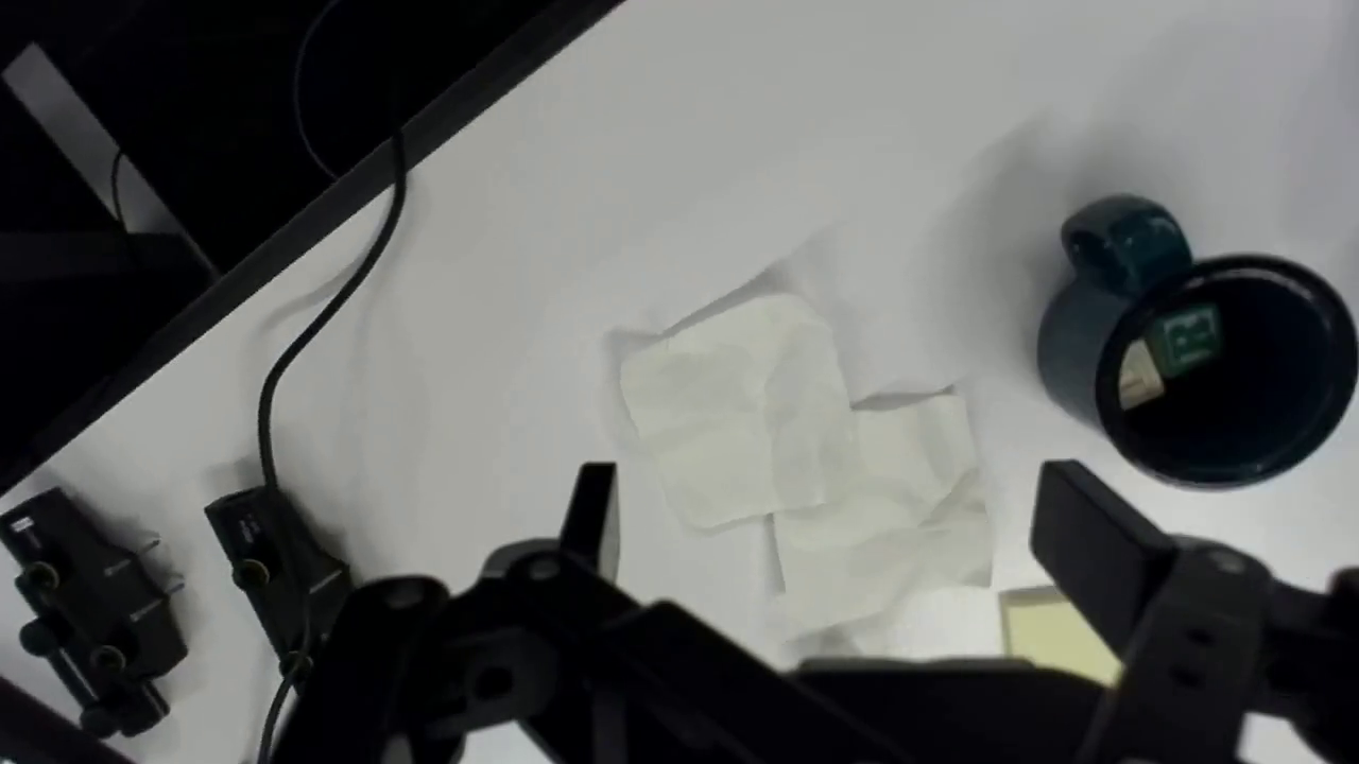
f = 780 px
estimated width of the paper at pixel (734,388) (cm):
12
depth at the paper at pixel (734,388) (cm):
43
